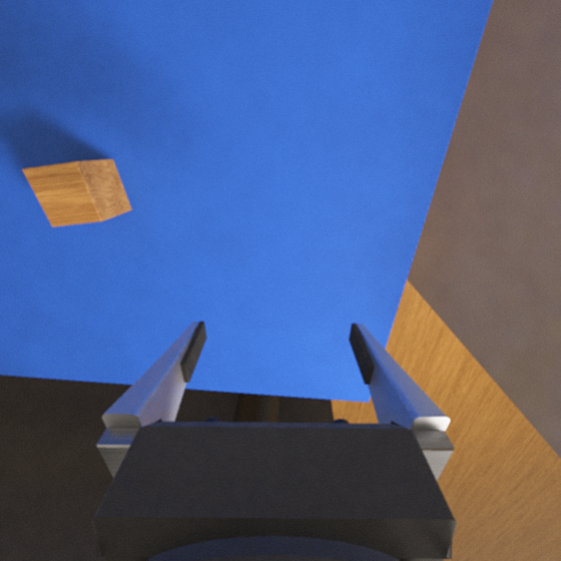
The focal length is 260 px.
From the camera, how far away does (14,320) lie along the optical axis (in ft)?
1.01

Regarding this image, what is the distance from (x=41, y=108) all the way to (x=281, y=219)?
0.21m

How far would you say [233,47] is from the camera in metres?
0.18

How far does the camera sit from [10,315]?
12.01 inches

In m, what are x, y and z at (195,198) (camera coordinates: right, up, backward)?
(-0.077, 0.074, -0.233)

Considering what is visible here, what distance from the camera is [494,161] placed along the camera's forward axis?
43.3cm

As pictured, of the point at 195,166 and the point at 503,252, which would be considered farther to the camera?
the point at 503,252

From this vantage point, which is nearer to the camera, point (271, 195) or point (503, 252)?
point (271, 195)

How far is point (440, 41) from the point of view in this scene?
0.18 m

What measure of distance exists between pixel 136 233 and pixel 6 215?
12.6 centimetres

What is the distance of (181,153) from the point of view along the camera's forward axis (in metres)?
0.22

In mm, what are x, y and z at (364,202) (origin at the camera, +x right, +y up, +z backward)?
(74, 69, -228)

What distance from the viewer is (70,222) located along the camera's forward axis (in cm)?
20.4

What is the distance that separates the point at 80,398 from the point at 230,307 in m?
0.59

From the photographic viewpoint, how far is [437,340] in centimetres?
128.3

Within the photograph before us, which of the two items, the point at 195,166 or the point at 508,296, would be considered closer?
the point at 195,166

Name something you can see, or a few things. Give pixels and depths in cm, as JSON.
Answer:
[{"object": "block", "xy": [78, 191], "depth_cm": 19.2}]

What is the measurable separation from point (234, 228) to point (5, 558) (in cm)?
59.2
